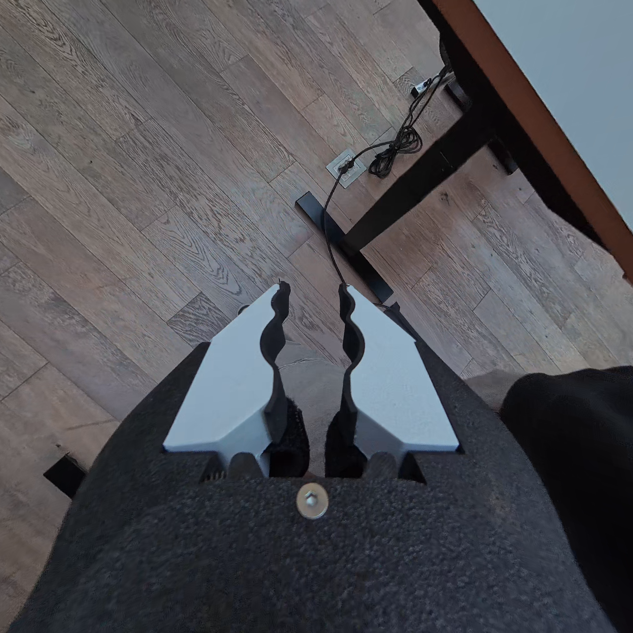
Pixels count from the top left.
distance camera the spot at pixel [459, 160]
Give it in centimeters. 52.0cm
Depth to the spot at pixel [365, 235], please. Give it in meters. 0.916m
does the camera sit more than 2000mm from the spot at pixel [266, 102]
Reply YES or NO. NO
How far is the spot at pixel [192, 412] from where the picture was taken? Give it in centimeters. 7.0cm
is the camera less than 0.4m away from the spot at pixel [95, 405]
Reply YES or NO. NO
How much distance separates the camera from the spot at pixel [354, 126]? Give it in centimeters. 121.1cm
